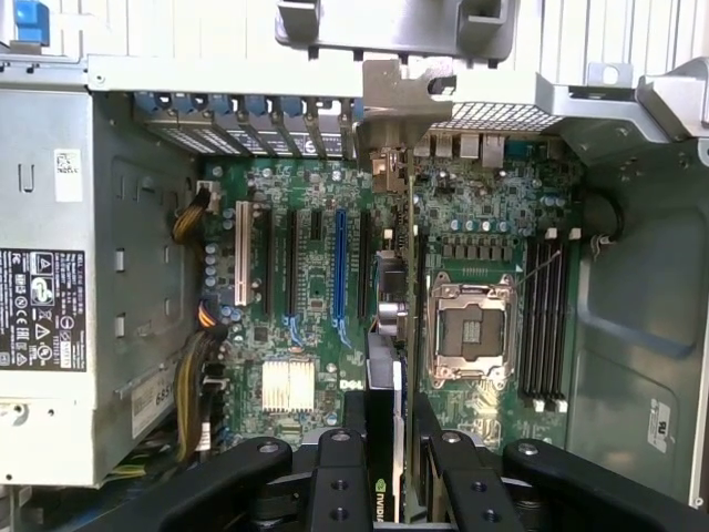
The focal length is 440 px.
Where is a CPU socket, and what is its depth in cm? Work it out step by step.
Pixel: (471, 316)
Opposite edges: (471, 285), (471, 379)
Size in the image = 379 - 285 = 94 px
Actual size ~ 8.2 cm
Distance from the camera = focal length * actual size / size in the image = 440 * 8.2 / 94 = 38.4 cm
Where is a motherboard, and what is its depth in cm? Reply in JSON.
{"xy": [304, 233], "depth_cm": 36.9}
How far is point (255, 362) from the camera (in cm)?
37.8
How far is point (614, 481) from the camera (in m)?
0.09
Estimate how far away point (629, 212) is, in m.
0.32
